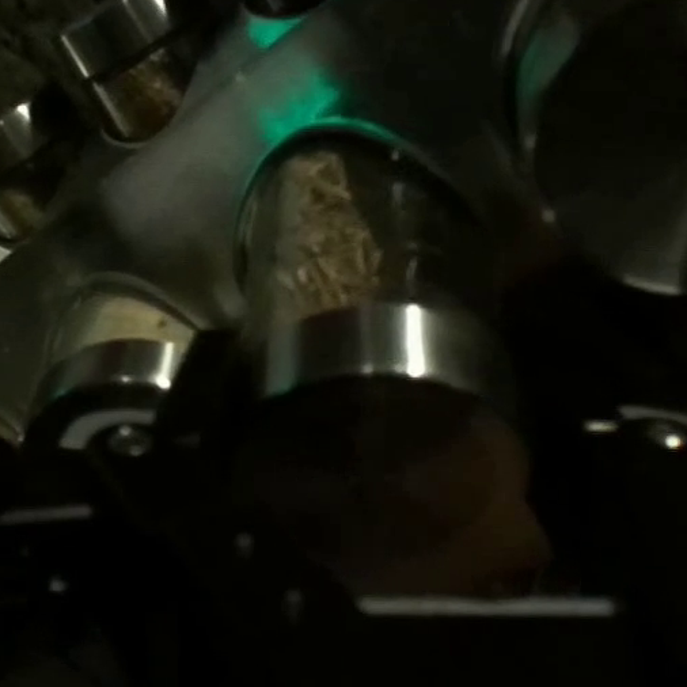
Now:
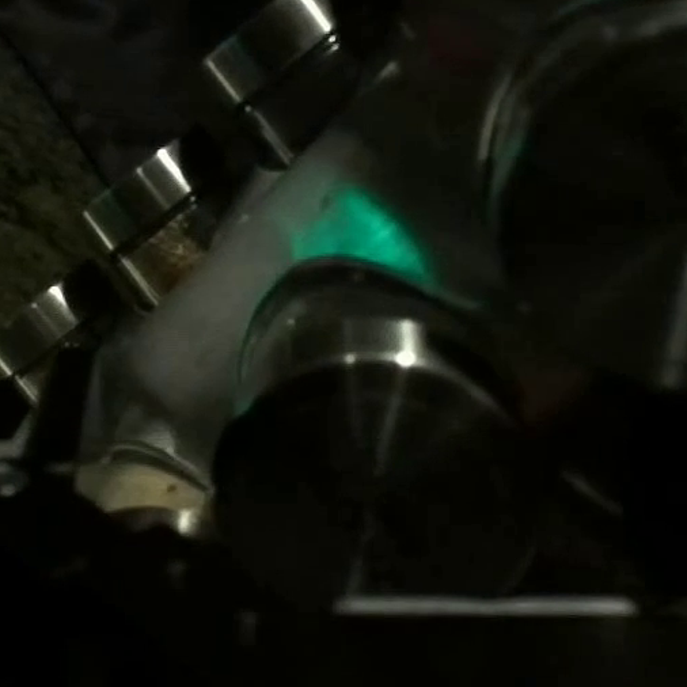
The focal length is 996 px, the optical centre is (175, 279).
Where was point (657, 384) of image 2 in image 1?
moved
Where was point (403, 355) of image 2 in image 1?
moved
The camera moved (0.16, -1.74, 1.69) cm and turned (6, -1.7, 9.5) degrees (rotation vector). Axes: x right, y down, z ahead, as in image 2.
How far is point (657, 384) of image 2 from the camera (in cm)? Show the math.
In image 1: it moved, so can't triangulate
Depth ≈ 12.5 cm
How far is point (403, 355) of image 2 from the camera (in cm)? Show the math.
In image 1: it moved, so can't triangulate
Depth ≈ 14.0 cm
